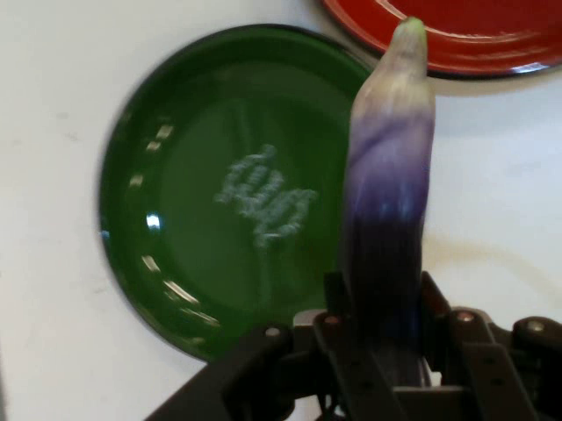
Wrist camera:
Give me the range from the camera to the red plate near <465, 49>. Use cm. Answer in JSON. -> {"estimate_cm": 32.9}
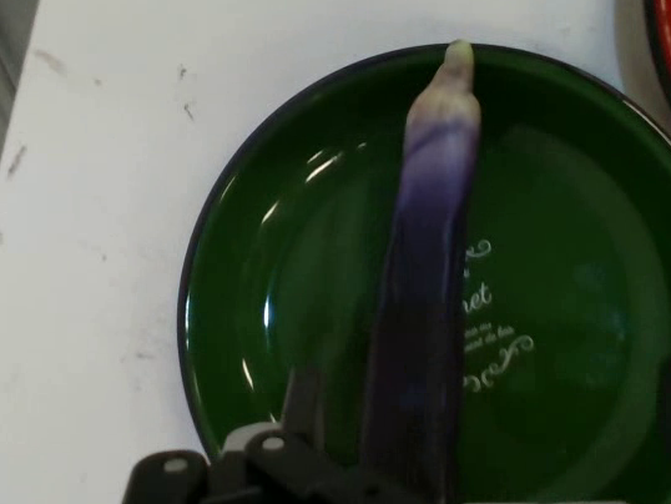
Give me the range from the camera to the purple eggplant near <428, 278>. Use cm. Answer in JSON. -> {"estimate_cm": 29.3}
